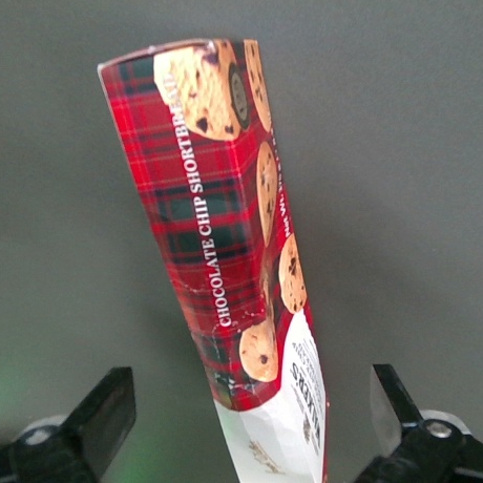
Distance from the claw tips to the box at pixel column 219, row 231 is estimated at 5.7 cm.
